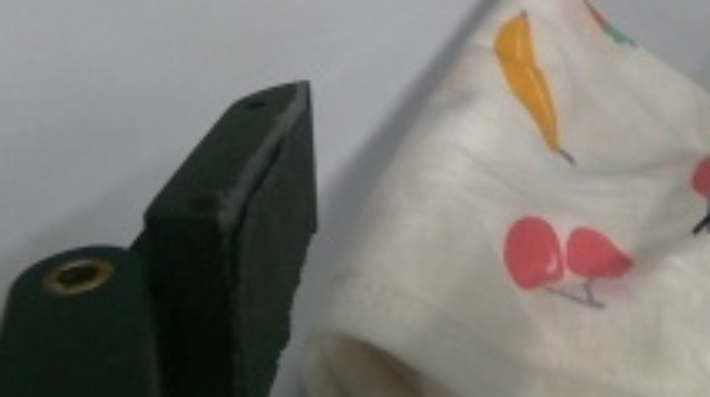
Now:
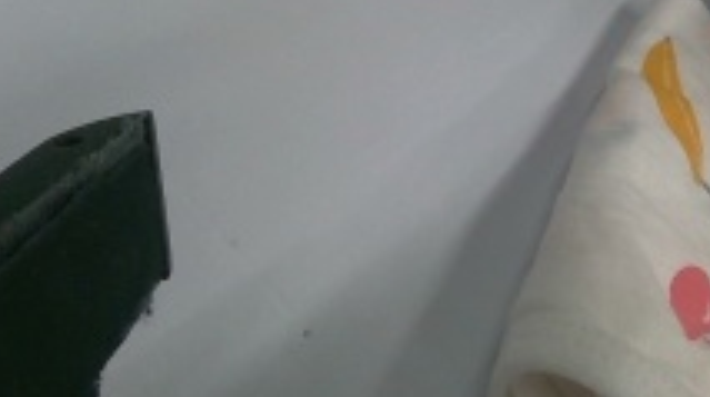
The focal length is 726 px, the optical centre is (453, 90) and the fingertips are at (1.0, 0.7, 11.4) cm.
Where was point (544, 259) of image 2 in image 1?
[359, 227]
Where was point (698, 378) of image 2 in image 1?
[515, 329]
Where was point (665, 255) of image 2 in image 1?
[497, 209]
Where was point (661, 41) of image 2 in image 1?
[517, 16]
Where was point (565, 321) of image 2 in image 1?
[365, 285]
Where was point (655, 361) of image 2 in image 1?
[456, 317]
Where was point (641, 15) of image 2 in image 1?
out of view
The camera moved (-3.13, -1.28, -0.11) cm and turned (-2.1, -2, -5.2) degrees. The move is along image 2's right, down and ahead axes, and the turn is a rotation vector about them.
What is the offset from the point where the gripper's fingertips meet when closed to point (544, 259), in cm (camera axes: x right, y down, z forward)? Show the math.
Match in image 1: (359, 227)
Lens distortion: small
Without the rotation = (359, 227) rotated by (2.1, 2, 5.2) degrees = (374, 191)
Parallax in x = 374 − 544 = -170 px
Pixels from centre = 374 − 453 = -79 px
Depth = (focal length × move right − pixels from centre × move ahead) ÷ parallax = (726 × (-3.13) − (-79) × (-0.11)) ÷ (-170) = (-2272.38 − 8.69) ÷ (-170) = -2281.07 ÷ (-170) = 13.4 cm
Right of the camera = (x − centre x) × depth ÷ focal length = (544 − 453) × 13.4 ÷ 726 = 1.7 cm
Down from the camera = (y − centre y) × depth ÷ focal length = (259 − 90) × 13.4 ÷ 726 = 3.1 cm
Offset = (right, down, depth) − fingertips = (1.7, 3.1, 13.4) − (1.0, 0.7, 11.4) = (0.7, 2.4, 2.0) cm
Between the fingers? no
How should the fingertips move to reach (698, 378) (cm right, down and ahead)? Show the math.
Match in image 1: (515, 329)
Lens distortion: small
Without the rotation = (515, 329) rotated by (2.1, 2, 5.2) degrees = (519, 306)
Parallax in x = 519 − 698 = -179 px
Pixels from centre = 519 − 453 = 66 px
Depth = (focal length × move right − pixels from centre × move ahead) ÷ parallax = (726 × (-3.13) − 66 × (-0.11)) ÷ (-179) = (-2272.38 − (-7.26)) ÷ (-179) = -2265.12 ÷ (-179) = 12.7 cm
Right of the camera = (x − centre x) × depth ÷ focal length = (698 − 453) × 12.7 ÷ 726 = 4.3 cm
Down from the camera = (y − centre y) × depth ÷ focal length = (378 − 90) × 12.7 ÷ 726 = 5.0 cm
Offset = (right, down, depth) − fingertips = (4.3, 5.0, 12.7) − (1.0, 0.7, 11.4) = (3.3, 4.3, 1.3) cm
Between the fingers? no
